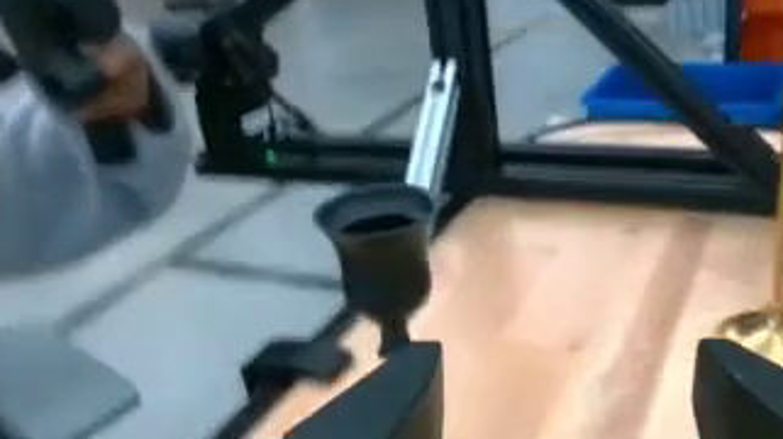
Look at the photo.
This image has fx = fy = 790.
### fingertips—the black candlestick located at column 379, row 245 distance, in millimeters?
98 mm

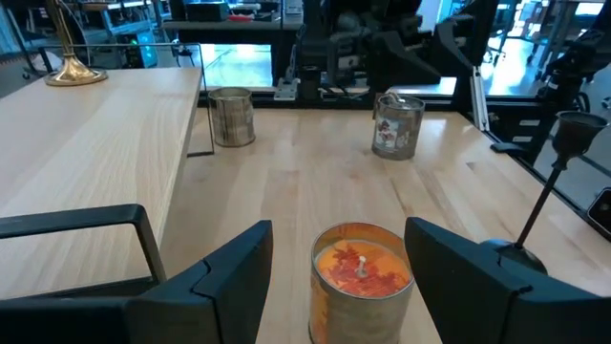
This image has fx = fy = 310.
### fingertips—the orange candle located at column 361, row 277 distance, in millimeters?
136 mm

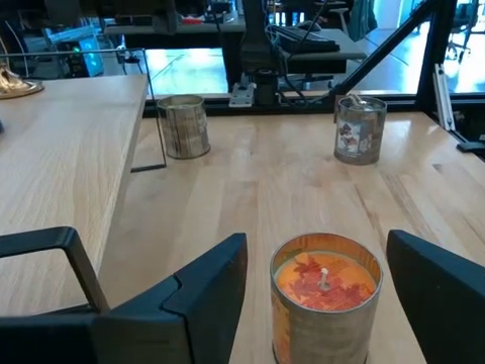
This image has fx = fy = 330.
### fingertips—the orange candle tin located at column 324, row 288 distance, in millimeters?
133 mm

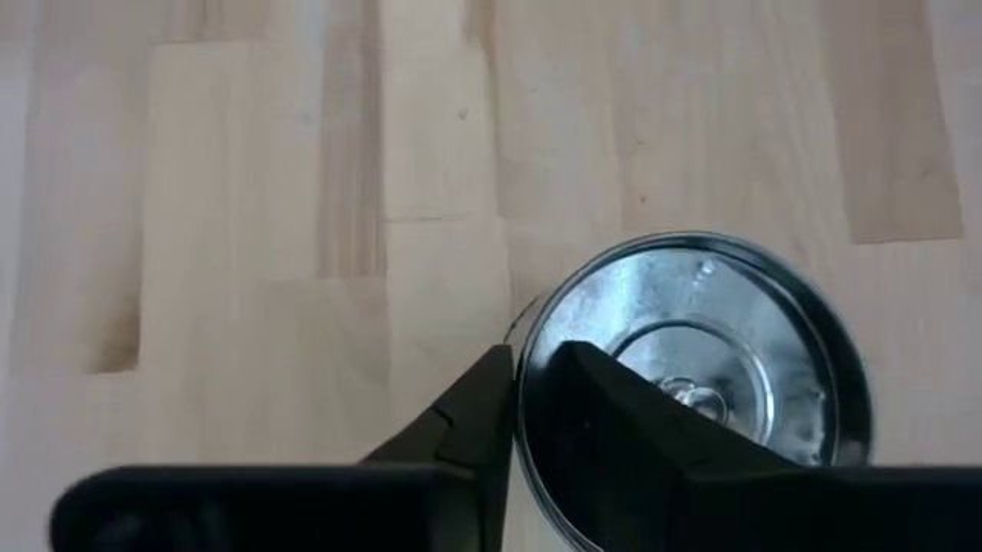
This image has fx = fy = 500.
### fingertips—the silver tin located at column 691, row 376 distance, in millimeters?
32 mm

